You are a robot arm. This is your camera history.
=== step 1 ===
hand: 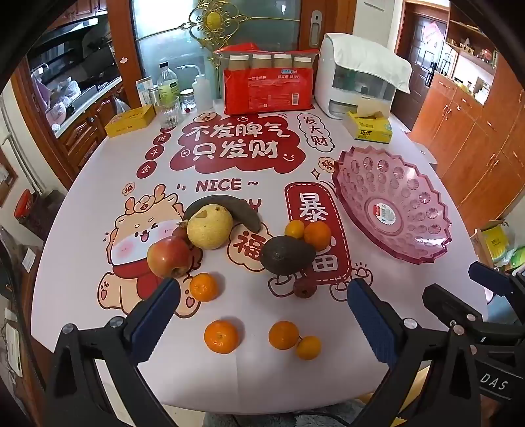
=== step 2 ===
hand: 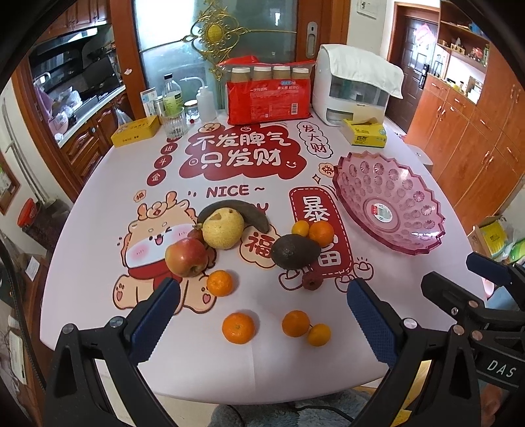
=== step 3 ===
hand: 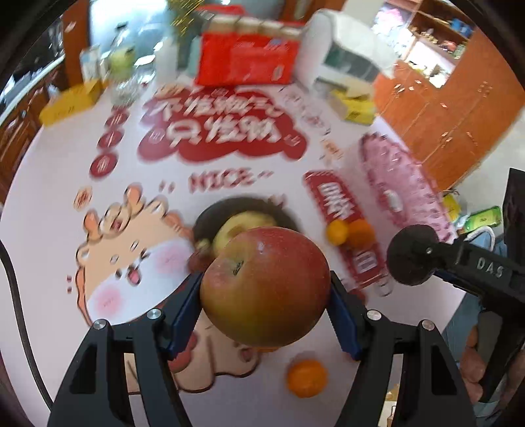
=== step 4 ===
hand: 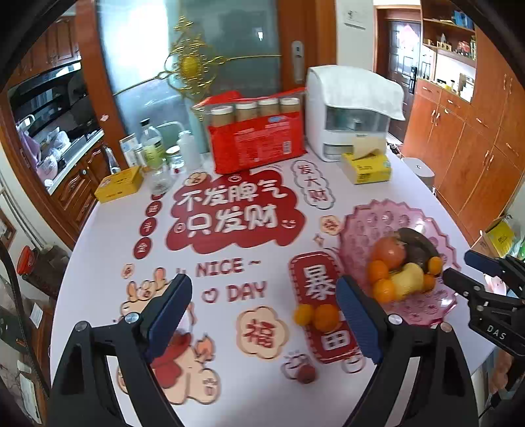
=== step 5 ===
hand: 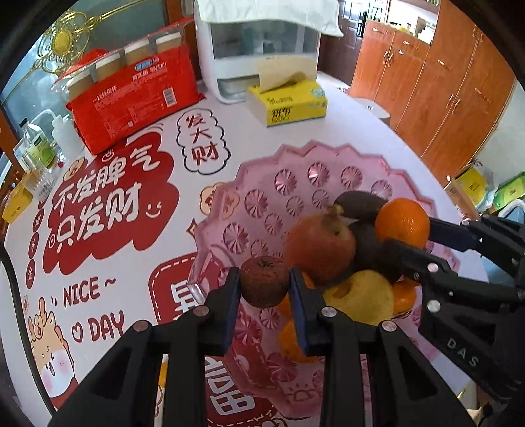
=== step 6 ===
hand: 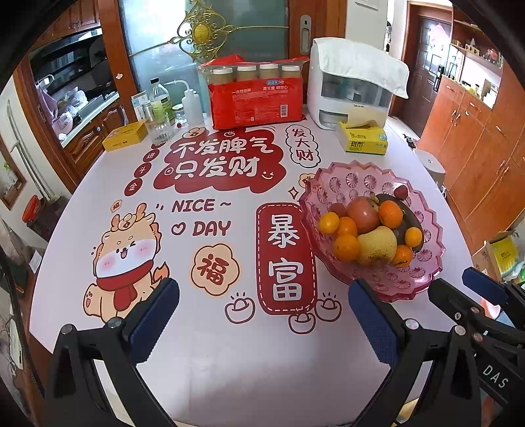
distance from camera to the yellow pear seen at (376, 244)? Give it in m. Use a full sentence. From the lens, the yellow pear seen at (376, 244) is about 0.25 m away.
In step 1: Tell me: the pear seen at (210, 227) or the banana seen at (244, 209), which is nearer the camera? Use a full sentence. Of the banana seen at (244, 209) and the pear seen at (210, 227), the one nearer the lens is the pear.
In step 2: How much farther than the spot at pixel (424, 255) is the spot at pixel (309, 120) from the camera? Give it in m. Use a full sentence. The difference in camera distance, the spot at pixel (309, 120) minus the spot at pixel (424, 255), is 0.31 m.
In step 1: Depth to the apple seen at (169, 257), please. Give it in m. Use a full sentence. The range from the camera to the apple seen at (169, 257) is 0.25 m.
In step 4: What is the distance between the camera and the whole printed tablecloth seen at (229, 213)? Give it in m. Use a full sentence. From where the picture was taken, the whole printed tablecloth seen at (229, 213) is about 0.47 m away.
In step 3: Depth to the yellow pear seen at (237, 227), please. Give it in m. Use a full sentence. The yellow pear seen at (237, 227) sits 0.20 m from the camera.
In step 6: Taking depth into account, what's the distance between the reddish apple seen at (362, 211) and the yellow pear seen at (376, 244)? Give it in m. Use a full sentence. From the reddish apple seen at (362, 211) to the yellow pear seen at (376, 244) it is 0.07 m.
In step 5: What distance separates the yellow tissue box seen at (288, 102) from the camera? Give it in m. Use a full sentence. The camera's distance to the yellow tissue box seen at (288, 102) comes out to 0.31 m.
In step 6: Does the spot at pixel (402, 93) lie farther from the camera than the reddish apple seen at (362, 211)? Yep
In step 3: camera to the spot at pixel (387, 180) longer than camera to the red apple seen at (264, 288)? Yep
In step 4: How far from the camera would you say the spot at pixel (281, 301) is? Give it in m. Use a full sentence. The camera sees the spot at pixel (281, 301) at a depth of 0.32 m.
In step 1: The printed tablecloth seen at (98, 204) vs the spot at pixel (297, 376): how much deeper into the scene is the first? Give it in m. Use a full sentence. The depth gap between the spot at pixel (297, 376) and the farther printed tablecloth seen at (98, 204) is 0.16 m.
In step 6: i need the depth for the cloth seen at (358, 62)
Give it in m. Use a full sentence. The distance from the camera to the cloth seen at (358, 62) is 0.36 m.
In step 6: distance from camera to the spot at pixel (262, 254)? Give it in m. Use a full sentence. The spot at pixel (262, 254) lies at roughly 0.33 m from the camera.
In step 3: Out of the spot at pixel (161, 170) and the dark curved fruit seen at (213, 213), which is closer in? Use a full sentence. Of the two, the spot at pixel (161, 170) and the dark curved fruit seen at (213, 213), the one nearest the camera is the dark curved fruit seen at (213, 213).
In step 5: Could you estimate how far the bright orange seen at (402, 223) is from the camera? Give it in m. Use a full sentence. The bright orange seen at (402, 223) appears at a camera distance of 0.11 m.
